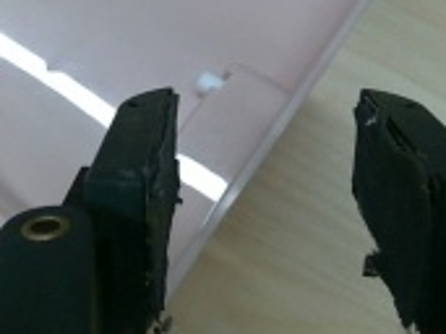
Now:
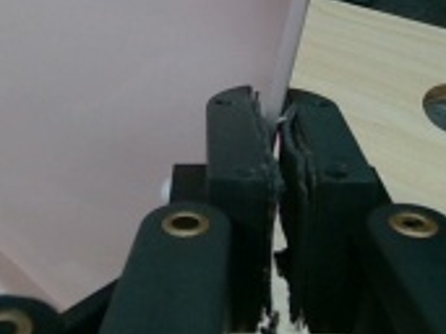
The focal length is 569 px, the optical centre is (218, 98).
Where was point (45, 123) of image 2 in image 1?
out of view
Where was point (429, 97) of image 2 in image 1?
out of view
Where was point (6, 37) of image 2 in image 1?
out of view
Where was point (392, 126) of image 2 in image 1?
out of view
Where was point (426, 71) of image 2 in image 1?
out of view
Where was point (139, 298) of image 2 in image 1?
on the gripper
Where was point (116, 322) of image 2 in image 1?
on the gripper
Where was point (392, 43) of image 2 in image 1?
out of view
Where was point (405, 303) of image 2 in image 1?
on the gripper
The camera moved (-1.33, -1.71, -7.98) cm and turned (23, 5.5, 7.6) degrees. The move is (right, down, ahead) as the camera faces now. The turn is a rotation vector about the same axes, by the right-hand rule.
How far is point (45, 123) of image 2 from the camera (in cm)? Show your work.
In image 1: out of view, so can't triangulate
Depth by eye ≈ 17.2 cm
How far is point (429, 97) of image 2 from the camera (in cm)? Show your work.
In image 1: out of view, so can't triangulate
Depth by eye ≈ 42.0 cm
